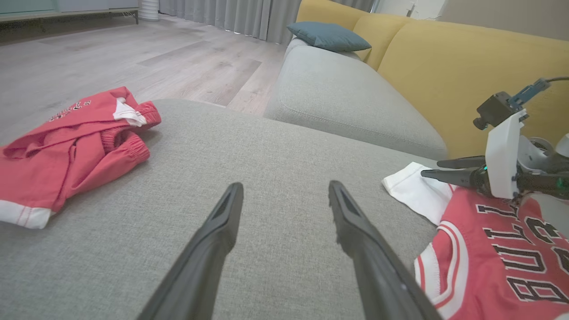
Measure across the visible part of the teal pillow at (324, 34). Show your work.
Actual span ≈ 65.5 cm
Endpoints: (287, 25), (370, 46)
Span in the image = √((370 − 287)² + (46 − 25)²) = 86 px
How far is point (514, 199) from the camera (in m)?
0.263
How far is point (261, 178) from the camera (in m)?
0.269
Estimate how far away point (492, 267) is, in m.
0.205
